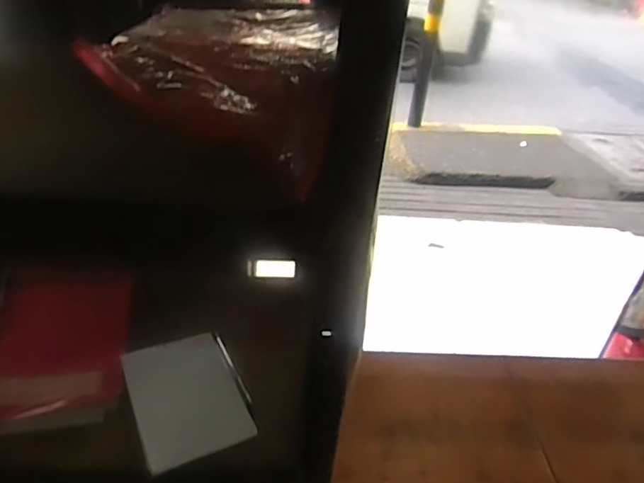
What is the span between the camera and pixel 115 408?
21.09 inches

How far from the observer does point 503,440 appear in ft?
2.641

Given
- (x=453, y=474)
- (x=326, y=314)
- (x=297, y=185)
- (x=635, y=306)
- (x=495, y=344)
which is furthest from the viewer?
(x=495, y=344)

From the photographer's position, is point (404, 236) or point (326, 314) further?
point (404, 236)

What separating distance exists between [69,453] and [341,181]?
387mm

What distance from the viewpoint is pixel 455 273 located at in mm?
2608

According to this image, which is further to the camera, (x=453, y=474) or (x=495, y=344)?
(x=495, y=344)

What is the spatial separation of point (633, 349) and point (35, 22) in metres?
1.999

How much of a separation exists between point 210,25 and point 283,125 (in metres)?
0.143

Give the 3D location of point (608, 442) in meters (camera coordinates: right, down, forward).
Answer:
(0.444, 0.312, 0.814)

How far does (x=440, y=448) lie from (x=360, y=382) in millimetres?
153

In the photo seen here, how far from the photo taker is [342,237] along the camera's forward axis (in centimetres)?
35.2

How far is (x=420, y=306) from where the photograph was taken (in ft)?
8.478

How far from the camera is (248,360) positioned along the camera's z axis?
0.593m

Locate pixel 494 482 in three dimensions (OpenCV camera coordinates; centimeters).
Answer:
(24.9, 34.8, 76.0)

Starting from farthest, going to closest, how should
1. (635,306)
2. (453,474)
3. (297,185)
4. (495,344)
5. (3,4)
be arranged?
(495,344), (635,306), (3,4), (453,474), (297,185)

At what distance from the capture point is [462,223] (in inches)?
109.18

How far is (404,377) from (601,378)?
0.352m

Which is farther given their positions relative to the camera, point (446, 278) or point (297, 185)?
point (446, 278)

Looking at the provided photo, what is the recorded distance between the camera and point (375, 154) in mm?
320

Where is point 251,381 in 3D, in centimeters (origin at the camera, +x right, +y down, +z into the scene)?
(-7.6, 15.1, 56.9)

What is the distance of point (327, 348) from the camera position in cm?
41.7

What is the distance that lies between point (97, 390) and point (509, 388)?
0.634 metres
